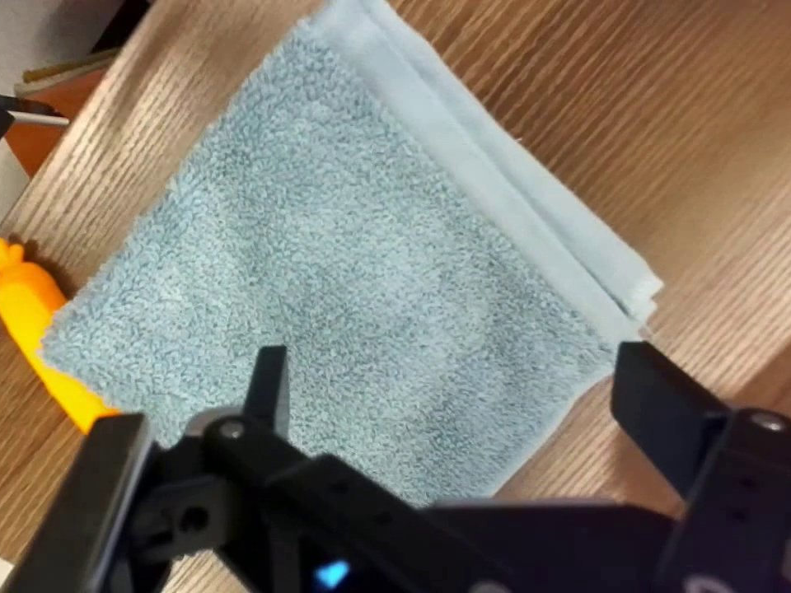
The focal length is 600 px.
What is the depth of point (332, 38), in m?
0.223
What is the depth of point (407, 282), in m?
0.251
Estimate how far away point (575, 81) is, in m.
0.236
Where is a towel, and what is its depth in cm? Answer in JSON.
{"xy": [359, 235], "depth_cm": 24.4}
